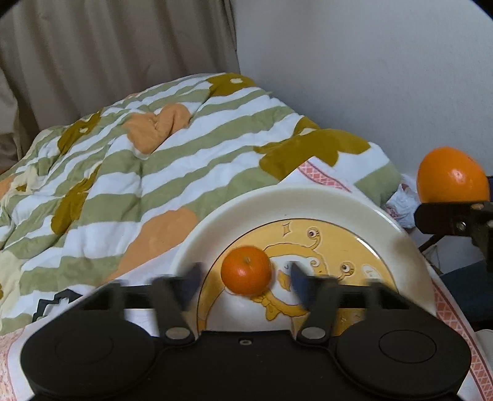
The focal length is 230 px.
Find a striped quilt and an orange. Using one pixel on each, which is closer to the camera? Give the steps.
Striped quilt: at (105, 192), depth ≈ 44.4 cm
Orange: at (245, 267), depth ≈ 15.3 cm
Compare the depths: 15.3 < 44.4
Answer: orange
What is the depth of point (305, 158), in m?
0.401
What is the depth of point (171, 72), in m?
1.000
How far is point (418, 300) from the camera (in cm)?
13.3
